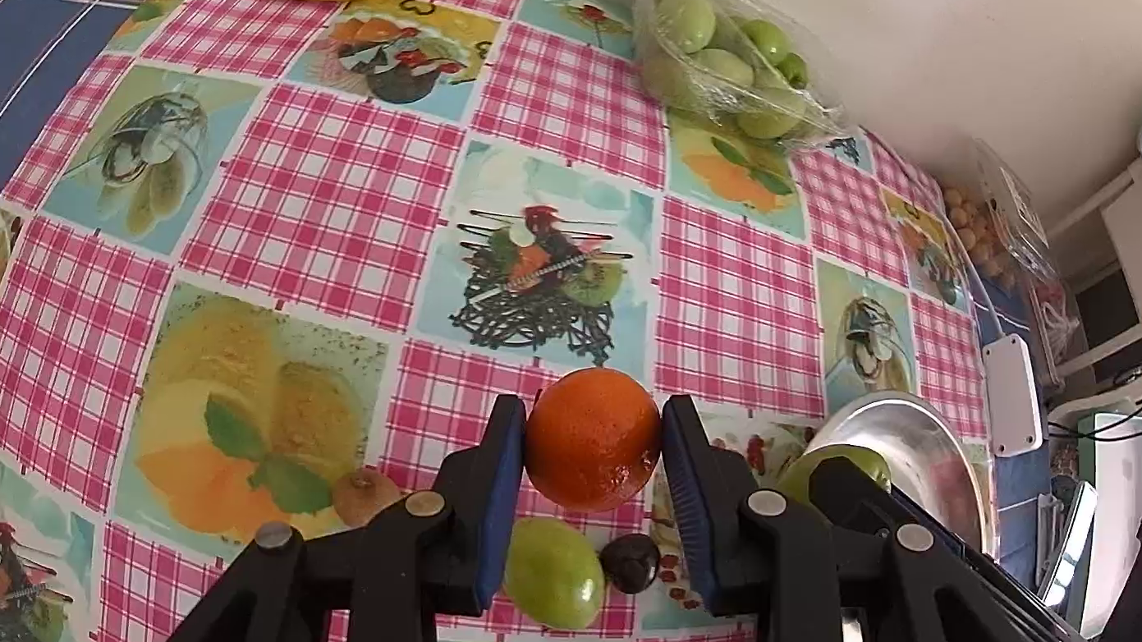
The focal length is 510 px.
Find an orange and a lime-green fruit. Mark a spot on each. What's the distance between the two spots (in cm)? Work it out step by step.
Orange: pixel (593, 426), depth ≈ 11.2 cm
Lime-green fruit: pixel (552, 566), depth ≈ 16.6 cm
Gap in the image plane ≈ 7.4 cm
Depth gap = 16.6 - 11.2 = 5.4 cm
Distance = √(gap in the image plane² + depth gap²) = √(7.4² + 5.4²) = 9.2 cm
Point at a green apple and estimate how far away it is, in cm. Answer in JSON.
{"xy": [684, 15], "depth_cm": 30.0}
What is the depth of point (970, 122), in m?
0.43
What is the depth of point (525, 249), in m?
0.26
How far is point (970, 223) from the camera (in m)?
0.47
